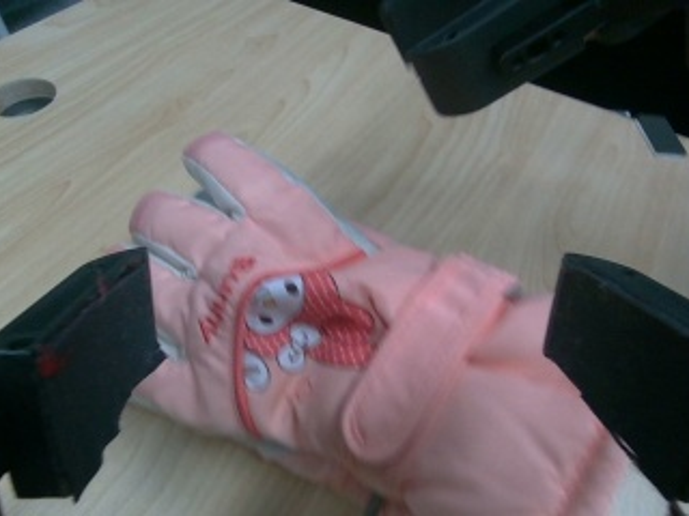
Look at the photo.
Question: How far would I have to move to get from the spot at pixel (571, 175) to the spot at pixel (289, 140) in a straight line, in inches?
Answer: 7.7 inches.

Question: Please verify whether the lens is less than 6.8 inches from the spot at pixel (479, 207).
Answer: Nope.

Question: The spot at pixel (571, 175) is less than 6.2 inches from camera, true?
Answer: Nope.

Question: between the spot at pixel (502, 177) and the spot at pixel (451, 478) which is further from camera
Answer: The spot at pixel (502, 177).

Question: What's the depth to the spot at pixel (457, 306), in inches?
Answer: 5.6 inches.

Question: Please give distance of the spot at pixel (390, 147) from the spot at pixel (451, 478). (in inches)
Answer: 9.9 inches.

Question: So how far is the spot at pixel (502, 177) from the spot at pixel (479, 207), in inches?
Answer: 1.4 inches.

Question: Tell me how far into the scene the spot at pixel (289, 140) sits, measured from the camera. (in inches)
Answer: 13.0 inches.

